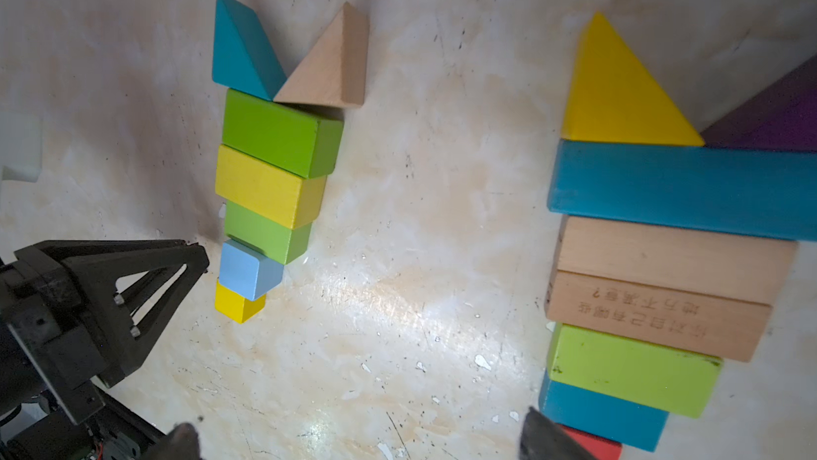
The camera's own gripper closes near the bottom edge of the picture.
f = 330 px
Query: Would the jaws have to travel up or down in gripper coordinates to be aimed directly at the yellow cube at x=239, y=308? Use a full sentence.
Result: For pointing at the yellow cube at x=239, y=308, the required vertical shift in the gripper frame is down.
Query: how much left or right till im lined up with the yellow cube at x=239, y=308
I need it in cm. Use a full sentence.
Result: To be in line with the yellow cube at x=239, y=308, the fingertips should slide 8.6 cm left.
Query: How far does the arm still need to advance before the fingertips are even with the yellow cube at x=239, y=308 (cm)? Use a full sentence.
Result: The yellow cube at x=239, y=308 lies ahead of the gripper tips, along the gripper axis, by 12.4 cm.
